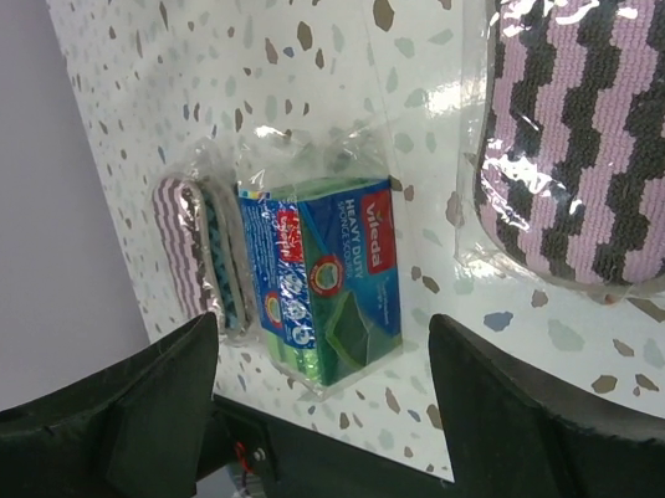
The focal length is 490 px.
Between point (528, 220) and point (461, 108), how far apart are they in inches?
3.74

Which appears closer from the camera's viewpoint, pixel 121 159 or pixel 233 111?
pixel 233 111

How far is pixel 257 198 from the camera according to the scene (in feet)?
0.97

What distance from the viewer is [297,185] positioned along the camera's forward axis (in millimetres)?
305

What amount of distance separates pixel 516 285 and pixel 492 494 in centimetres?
18.5

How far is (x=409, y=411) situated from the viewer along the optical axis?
351 millimetres

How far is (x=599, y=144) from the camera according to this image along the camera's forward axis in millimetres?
161

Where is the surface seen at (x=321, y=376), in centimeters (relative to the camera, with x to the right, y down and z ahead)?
(-0.7, 7.8, 29.5)

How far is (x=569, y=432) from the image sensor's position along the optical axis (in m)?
0.06

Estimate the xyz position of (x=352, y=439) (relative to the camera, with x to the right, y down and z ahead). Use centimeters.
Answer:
(1.7, 16.4, 41.5)

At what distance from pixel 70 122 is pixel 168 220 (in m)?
0.45

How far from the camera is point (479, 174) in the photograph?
7.96 inches

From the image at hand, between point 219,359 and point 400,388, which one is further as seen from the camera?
point 219,359

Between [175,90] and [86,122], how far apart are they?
315 mm

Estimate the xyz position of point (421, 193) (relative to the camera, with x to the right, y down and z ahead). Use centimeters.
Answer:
(5.3, -3.3, 29.2)

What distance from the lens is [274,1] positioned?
346 mm

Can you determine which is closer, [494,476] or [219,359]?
[494,476]

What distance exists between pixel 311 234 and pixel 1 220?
2.079ft

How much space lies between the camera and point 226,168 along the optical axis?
45.2 centimetres

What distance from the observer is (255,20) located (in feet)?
1.20

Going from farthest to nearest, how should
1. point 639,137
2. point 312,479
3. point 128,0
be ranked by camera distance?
point 128,0 > point 312,479 > point 639,137

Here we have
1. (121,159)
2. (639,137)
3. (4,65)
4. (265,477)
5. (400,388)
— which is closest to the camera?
(639,137)

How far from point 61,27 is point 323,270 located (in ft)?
2.14
